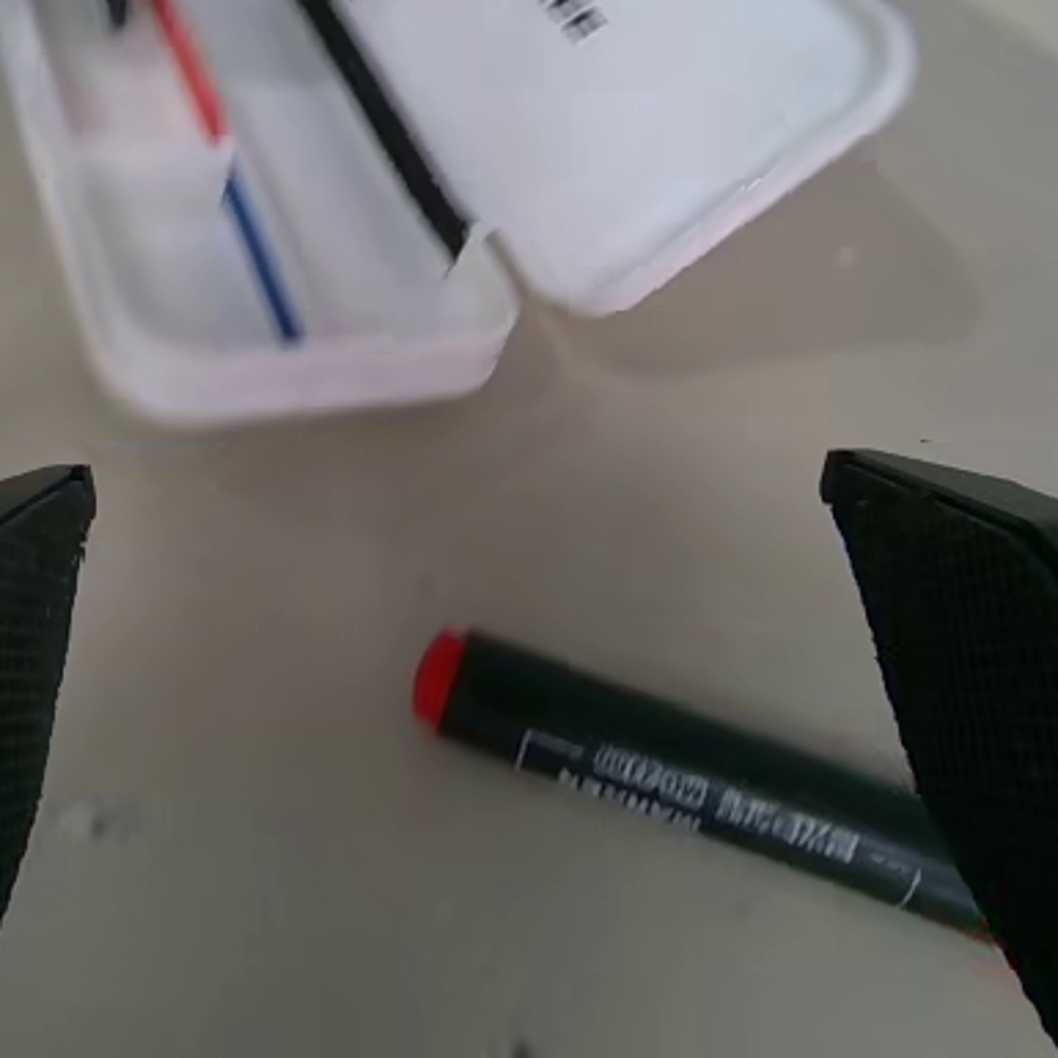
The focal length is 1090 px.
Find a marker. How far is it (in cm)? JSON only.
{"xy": [696, 784], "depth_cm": 18.8}
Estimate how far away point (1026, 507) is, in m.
0.076
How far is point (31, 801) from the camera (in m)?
0.084
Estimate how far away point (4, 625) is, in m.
0.079
